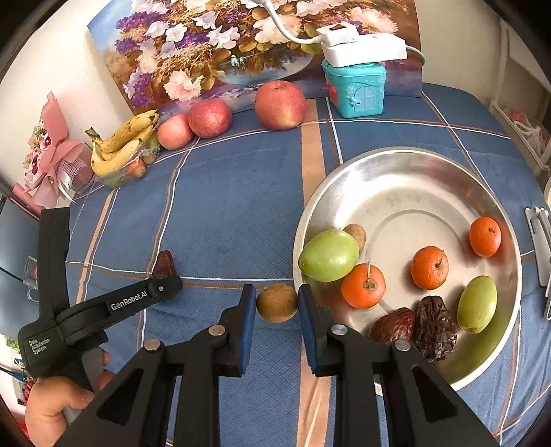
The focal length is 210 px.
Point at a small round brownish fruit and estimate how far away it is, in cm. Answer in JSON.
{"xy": [277, 303], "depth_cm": 11.6}
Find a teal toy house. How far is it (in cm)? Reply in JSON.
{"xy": [355, 88], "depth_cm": 21.5}
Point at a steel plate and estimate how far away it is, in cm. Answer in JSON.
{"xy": [406, 154], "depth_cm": 17.8}
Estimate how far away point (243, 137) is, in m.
0.298
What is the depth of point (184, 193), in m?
0.280
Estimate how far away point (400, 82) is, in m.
0.244
